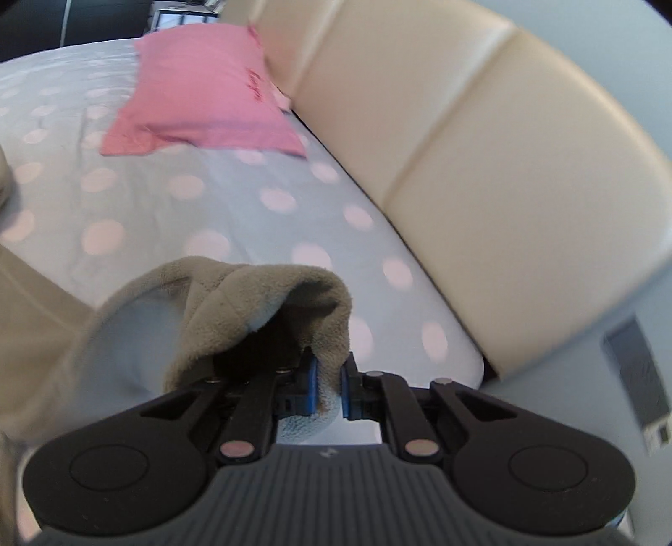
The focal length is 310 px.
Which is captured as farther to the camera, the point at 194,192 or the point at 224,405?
the point at 194,192

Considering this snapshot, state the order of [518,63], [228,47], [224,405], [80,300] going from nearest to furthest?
[224,405] < [80,300] < [518,63] < [228,47]

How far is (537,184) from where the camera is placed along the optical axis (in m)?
0.437

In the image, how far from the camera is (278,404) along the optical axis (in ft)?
0.284

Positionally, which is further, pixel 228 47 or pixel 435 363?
pixel 228 47

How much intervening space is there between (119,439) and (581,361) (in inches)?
32.09

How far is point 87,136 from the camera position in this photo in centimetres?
45.5

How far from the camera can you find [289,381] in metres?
0.097

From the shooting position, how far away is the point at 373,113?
0.628 metres

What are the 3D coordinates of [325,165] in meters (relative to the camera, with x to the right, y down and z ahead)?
(-0.024, -0.291, 0.736)

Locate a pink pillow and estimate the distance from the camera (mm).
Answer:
(202, 88), 552 mm

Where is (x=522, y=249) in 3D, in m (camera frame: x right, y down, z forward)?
(0.339, -0.062, 0.492)

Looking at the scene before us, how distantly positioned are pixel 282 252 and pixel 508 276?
41.5 cm

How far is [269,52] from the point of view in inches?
32.22

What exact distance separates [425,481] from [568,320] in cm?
59.2

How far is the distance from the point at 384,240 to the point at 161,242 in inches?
17.19

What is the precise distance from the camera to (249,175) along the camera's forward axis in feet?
1.939

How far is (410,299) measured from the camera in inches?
23.21

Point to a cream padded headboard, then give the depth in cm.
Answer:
[483,147], 48.6 cm
